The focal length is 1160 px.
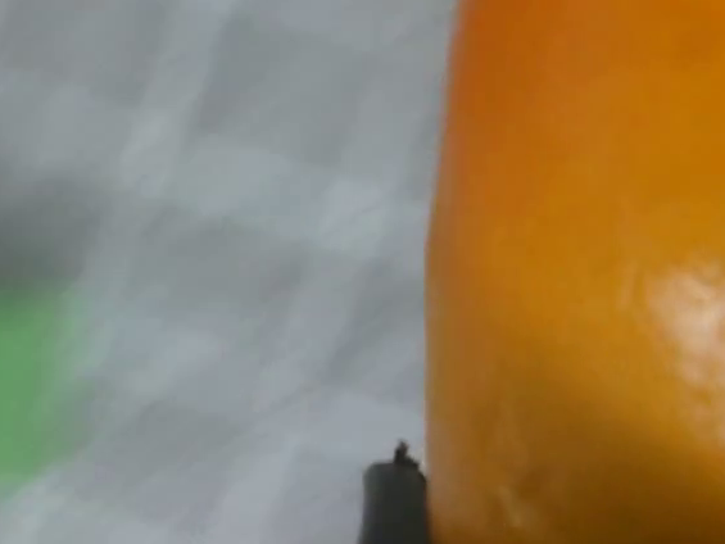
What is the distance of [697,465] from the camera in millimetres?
74

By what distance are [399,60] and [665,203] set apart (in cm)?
18.2

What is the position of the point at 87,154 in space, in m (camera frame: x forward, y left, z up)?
(0.254, 0.061, 0.026)

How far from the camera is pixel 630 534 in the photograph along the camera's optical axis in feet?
0.25

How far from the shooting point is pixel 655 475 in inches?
2.94

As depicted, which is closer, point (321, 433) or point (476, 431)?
point (476, 431)

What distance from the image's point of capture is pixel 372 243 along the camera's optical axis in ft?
0.82

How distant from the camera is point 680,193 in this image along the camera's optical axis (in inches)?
2.84

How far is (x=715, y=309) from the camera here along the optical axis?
73 millimetres

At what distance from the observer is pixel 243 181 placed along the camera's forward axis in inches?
9.92

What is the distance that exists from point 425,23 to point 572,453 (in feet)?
0.60

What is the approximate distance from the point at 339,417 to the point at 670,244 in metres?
0.18

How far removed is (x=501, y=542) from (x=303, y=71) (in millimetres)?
180

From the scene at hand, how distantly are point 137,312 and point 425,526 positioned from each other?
166 mm

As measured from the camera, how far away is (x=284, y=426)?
25.2 cm

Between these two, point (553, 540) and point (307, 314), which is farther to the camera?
point (307, 314)

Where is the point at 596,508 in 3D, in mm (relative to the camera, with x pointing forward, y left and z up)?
(78, -15, -15)

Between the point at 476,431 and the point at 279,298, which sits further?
the point at 279,298

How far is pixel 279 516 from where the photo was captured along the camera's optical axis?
0.25 metres

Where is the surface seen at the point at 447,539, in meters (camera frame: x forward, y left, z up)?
(0.090, -0.006, -0.020)
